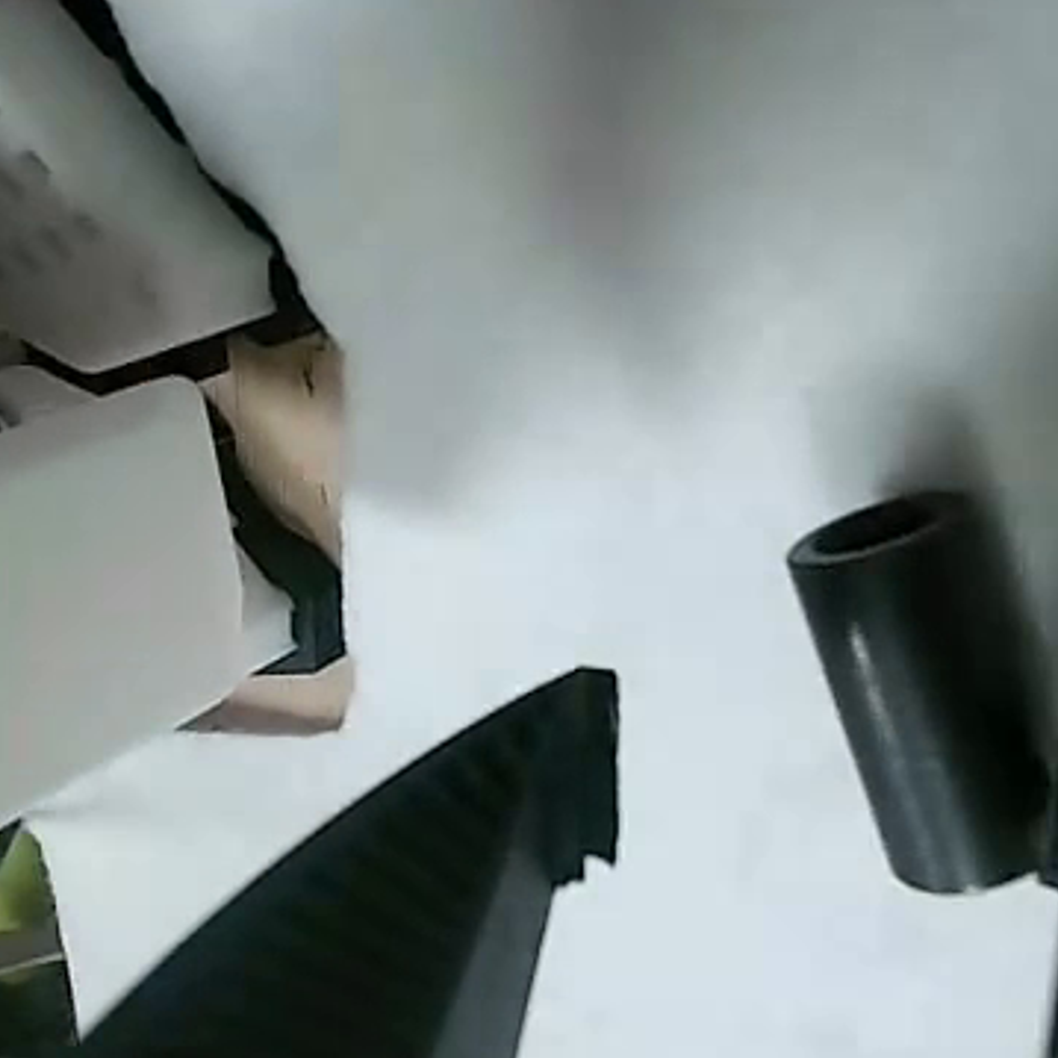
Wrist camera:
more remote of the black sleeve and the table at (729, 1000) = The table
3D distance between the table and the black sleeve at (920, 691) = 7.1 cm
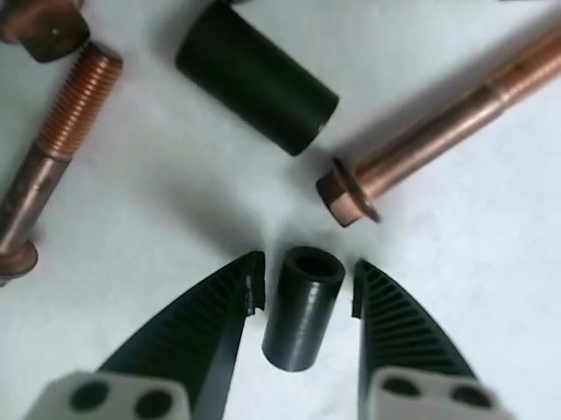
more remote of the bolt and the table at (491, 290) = The table
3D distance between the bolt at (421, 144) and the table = 5.8 cm
